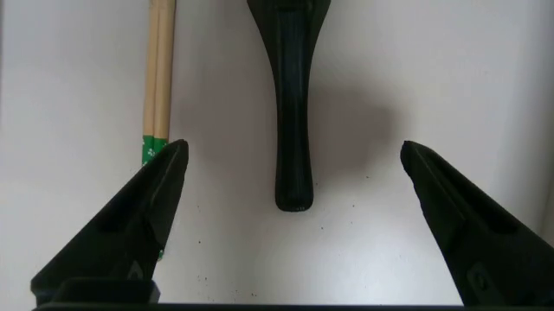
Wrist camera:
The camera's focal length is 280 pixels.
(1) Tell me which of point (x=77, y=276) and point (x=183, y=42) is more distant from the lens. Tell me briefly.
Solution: It would be point (x=183, y=42).
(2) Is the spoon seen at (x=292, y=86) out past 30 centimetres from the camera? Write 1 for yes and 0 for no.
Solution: 0
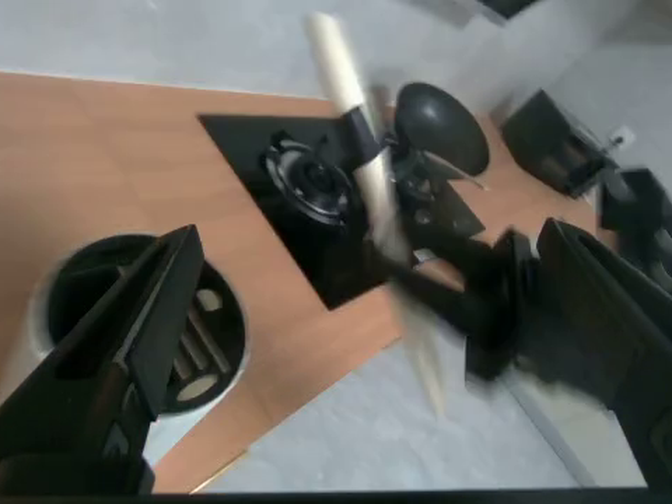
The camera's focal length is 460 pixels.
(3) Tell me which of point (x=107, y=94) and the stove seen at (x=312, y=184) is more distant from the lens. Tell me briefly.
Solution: It would be the stove seen at (x=312, y=184).
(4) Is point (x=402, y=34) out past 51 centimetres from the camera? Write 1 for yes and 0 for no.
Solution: 1
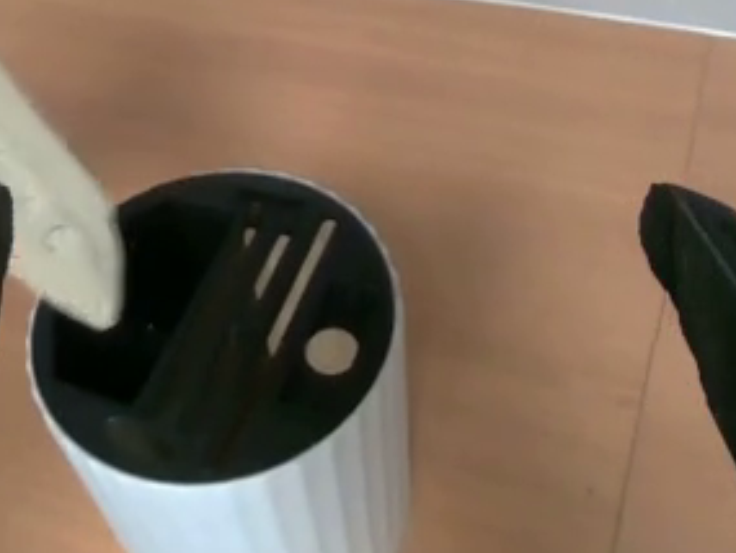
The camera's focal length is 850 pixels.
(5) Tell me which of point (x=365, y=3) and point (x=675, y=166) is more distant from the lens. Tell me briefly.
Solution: It would be point (x=365, y=3).
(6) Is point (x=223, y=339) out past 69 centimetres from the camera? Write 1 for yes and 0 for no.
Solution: 0
